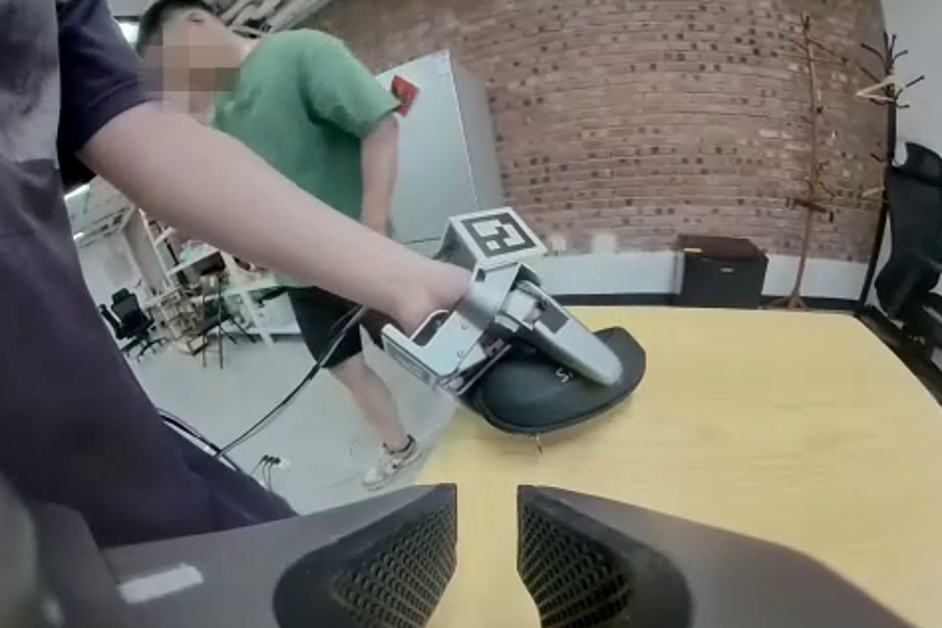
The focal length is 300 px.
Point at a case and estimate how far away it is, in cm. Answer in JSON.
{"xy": [571, 390], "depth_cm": 21.7}
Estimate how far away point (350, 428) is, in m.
1.312
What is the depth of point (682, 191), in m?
1.437
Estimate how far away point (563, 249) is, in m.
1.859
